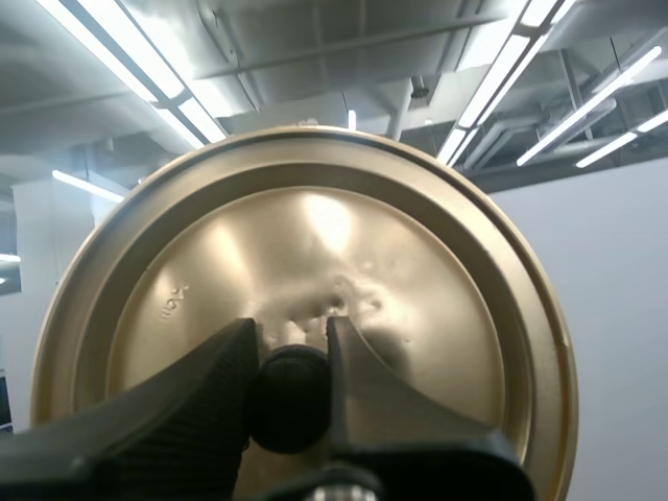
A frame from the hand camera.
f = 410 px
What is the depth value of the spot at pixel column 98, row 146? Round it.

294 cm.

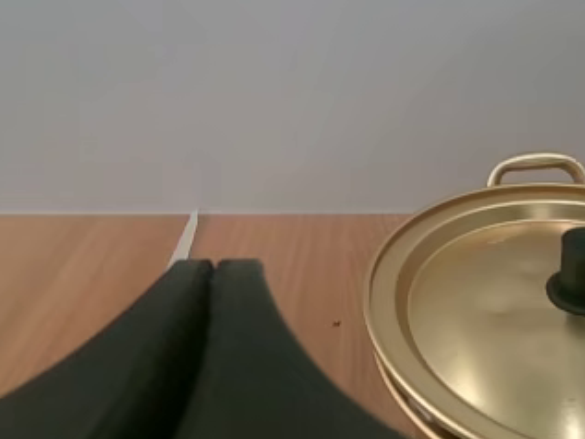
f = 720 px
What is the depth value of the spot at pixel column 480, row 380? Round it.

26 cm.

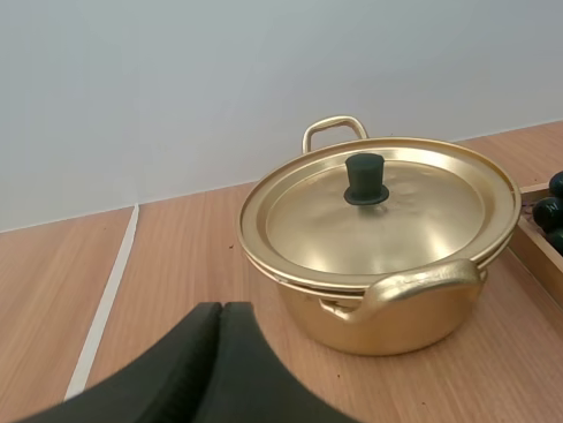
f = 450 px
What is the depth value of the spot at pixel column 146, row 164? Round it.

48 cm.

